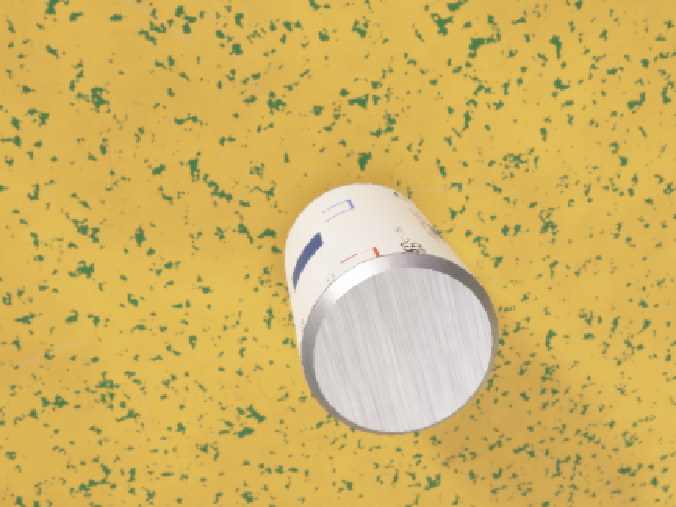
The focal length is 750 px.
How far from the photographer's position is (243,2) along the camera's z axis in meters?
0.33

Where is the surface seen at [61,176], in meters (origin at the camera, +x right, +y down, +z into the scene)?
(-0.123, -0.034, 0.341)

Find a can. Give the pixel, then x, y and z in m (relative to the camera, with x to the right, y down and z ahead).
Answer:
[385, 313], at (0.017, 0.021, 0.262)

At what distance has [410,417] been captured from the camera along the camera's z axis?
27.7 cm

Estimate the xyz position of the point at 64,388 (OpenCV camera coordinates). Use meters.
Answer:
(-0.135, 0.067, 0.375)

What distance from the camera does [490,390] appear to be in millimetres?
407

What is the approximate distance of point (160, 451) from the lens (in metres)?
0.39

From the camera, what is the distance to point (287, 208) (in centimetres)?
35.9

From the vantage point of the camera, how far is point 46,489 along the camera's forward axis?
1.286 ft

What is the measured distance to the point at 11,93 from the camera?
0.33 m

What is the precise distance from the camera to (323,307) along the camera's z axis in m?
0.26
